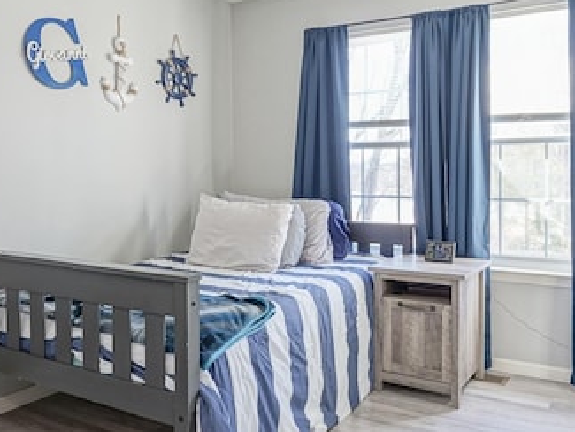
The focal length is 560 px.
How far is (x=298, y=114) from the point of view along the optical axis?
3.79m

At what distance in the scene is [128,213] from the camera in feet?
11.1

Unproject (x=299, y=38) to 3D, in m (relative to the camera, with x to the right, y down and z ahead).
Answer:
(0.09, -1.22, 3.77)

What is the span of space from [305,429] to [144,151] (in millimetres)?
1943

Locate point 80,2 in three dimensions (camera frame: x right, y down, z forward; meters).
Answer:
(-1.12, -1.16, 3.02)

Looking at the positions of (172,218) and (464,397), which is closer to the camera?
(464,397)

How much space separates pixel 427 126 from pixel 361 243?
32.9 inches

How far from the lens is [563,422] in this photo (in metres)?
2.57

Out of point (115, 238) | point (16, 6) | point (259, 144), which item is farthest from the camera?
point (259, 144)

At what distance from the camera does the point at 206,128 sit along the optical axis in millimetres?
3972

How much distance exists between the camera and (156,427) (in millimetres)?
2638

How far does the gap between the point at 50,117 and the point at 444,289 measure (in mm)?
2243

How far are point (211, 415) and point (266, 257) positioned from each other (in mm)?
1284

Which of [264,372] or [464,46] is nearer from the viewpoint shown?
[264,372]

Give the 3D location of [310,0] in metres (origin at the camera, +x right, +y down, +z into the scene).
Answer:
(0.16, -1.46, 3.71)

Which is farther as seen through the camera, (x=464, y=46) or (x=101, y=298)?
(x=464, y=46)

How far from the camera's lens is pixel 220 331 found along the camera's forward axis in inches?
77.2

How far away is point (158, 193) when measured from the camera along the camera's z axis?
360 cm

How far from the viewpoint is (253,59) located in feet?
13.1

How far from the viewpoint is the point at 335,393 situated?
2.62 m

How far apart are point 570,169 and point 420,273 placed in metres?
1.01

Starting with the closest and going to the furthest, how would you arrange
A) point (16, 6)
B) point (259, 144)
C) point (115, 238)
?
point (16, 6) < point (115, 238) < point (259, 144)

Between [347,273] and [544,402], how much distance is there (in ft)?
3.79
